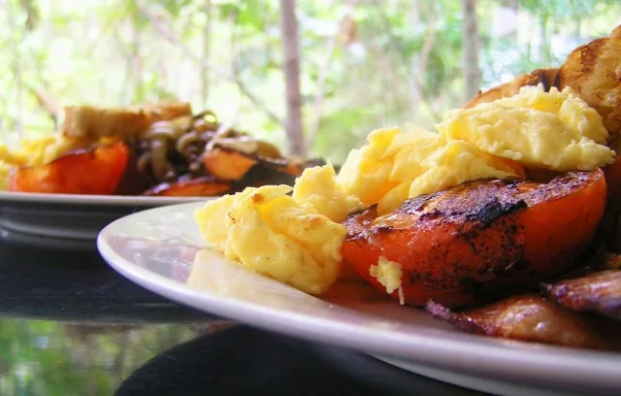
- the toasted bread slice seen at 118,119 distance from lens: 20.8 inches
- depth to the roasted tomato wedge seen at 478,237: 9.6 inches
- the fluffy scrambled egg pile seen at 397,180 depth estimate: 12.0 inches
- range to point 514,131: 11.0 inches
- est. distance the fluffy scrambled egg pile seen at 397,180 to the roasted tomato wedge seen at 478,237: 2.5 inches
